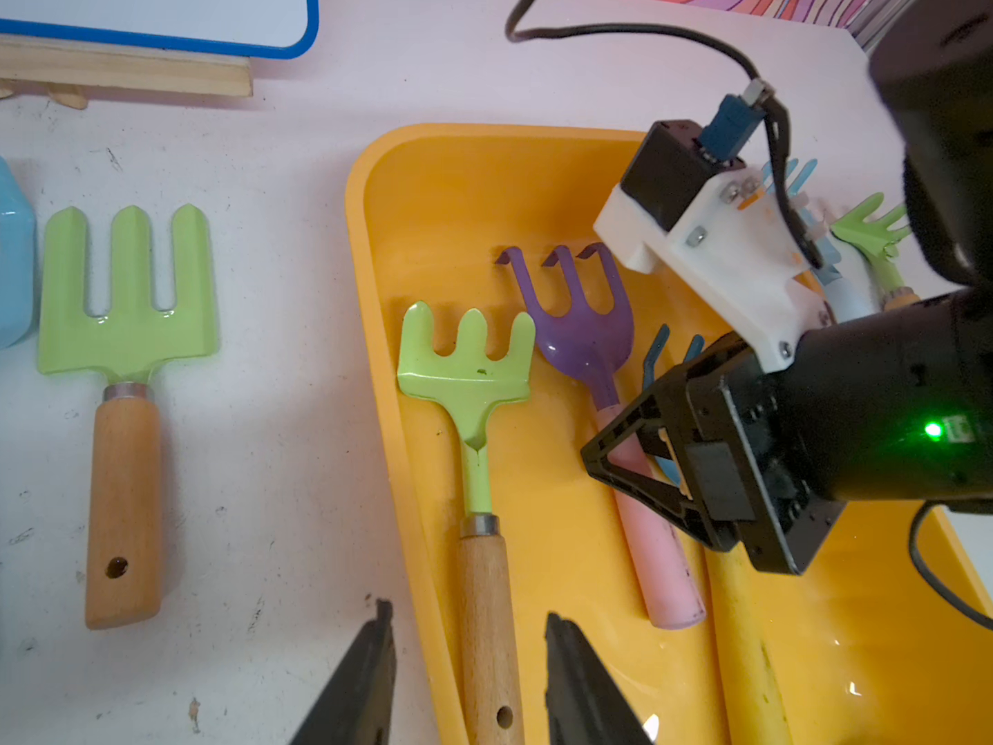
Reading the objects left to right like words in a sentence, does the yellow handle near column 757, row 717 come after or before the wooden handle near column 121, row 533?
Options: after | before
after
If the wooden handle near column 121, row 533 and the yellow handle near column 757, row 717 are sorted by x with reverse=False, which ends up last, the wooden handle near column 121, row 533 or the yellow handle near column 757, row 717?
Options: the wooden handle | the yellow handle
the yellow handle
